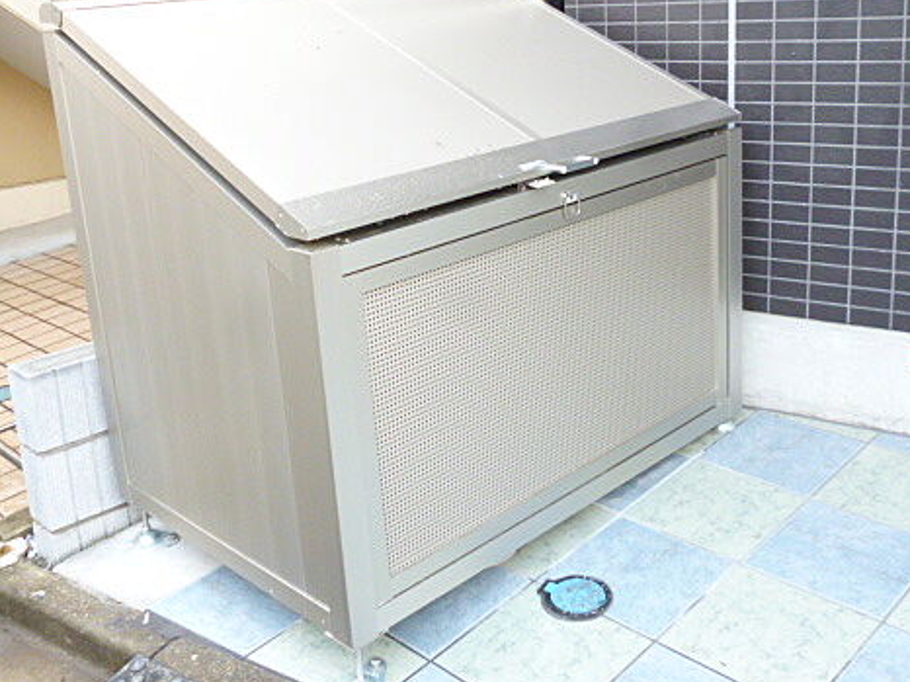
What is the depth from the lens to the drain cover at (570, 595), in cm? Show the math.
Opposite edges: (537, 595), (613, 595)
Real span across the line of sight ≈ 15.4 cm
Span in pixels = 613 − 537 = 76 px
Focal length ≈ 1010 px
Distance = focal length × real span ÷ span in pixels = 1010 × 15.4 ÷ 76 = 204.7 cm
